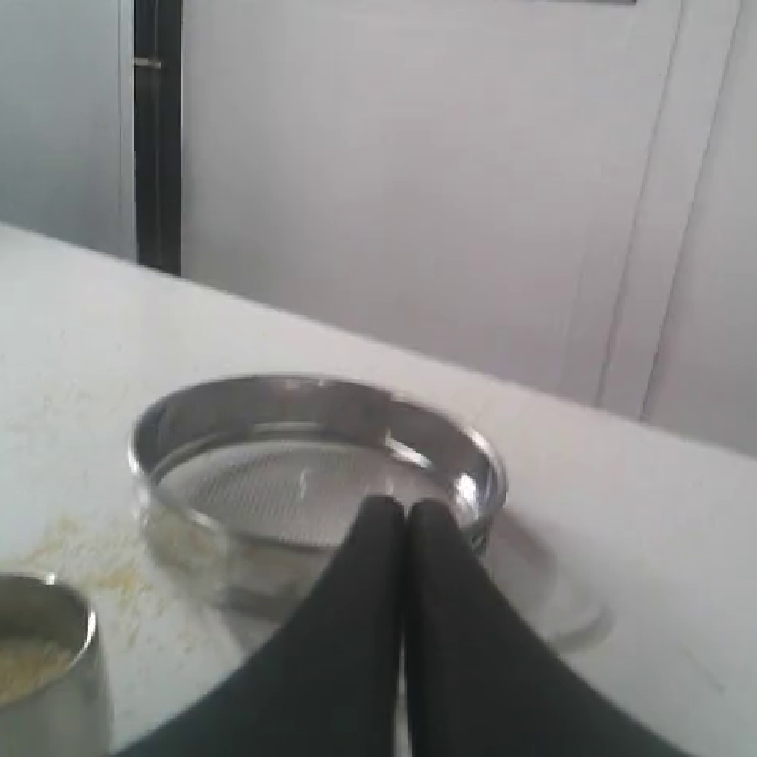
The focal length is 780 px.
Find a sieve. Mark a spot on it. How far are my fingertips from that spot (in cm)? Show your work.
Where the fingertips would meet: at (403, 551), depth ≈ 12.0 cm
Sieve: at (256, 469), depth ≈ 50.4 cm
Forward = object depth − fingertip depth = 50.4 − 12.0 = 38.4 cm
Right of the fingertips ≈ -9.7 cm
Down from the fingertips ≈ 4.8 cm
Straight-line distance = √(forward² + right² + down²) = √(38.4² + (-9.7)² + 4.8²) = 39.9 cm
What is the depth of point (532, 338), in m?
1.15
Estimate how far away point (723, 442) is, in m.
1.06
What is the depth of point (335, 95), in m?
1.22
